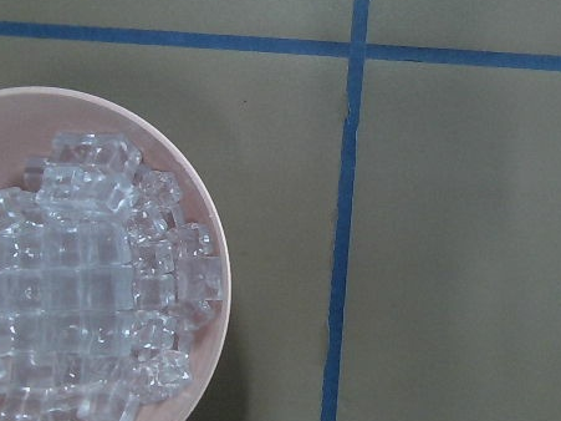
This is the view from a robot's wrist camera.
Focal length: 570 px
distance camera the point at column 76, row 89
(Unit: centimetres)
40.2cm

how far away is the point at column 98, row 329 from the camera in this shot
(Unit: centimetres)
32.4cm

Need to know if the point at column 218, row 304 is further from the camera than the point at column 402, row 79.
no

